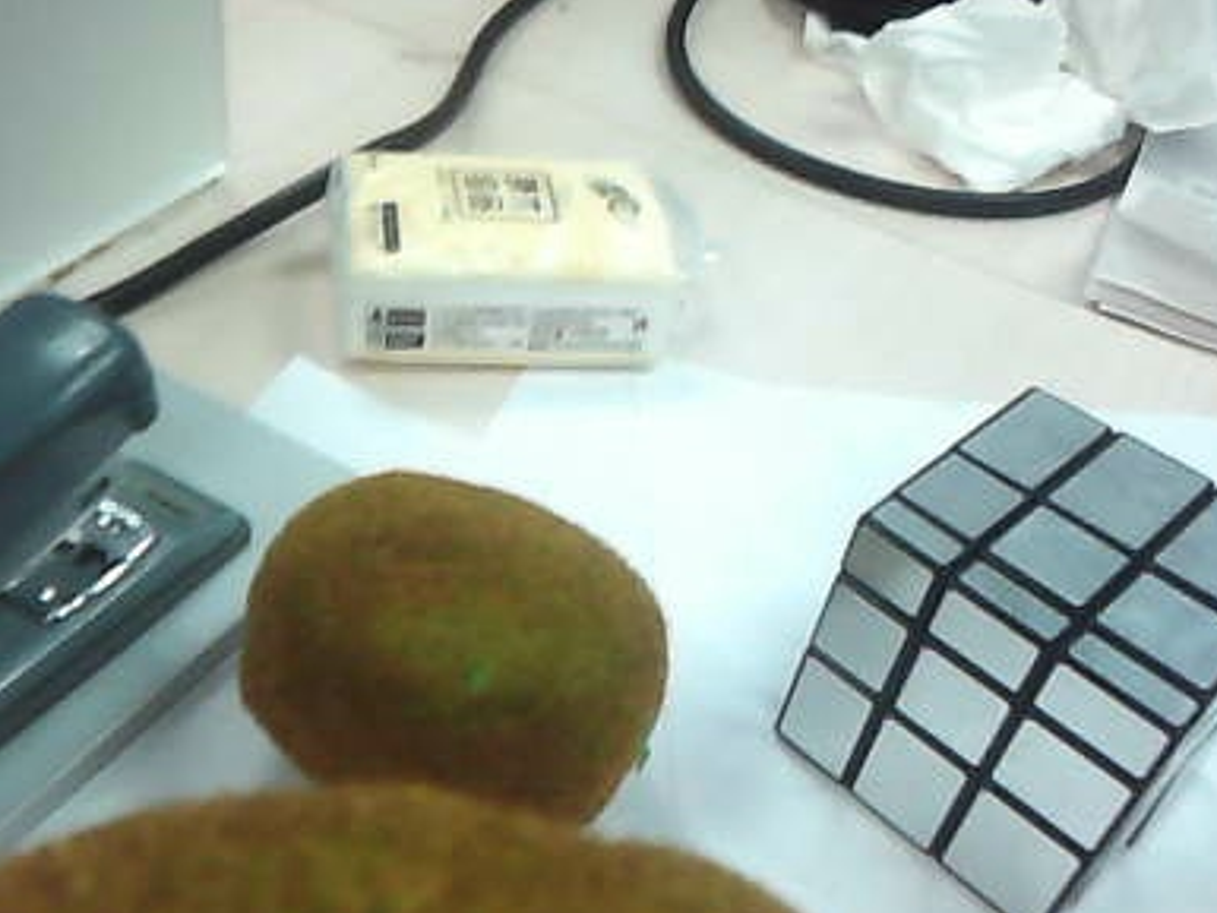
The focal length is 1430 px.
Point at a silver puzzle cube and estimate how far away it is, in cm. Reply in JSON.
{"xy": [1047, 617], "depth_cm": 21.7}
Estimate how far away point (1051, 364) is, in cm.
36.8
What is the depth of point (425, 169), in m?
0.344
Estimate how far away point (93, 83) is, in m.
0.324
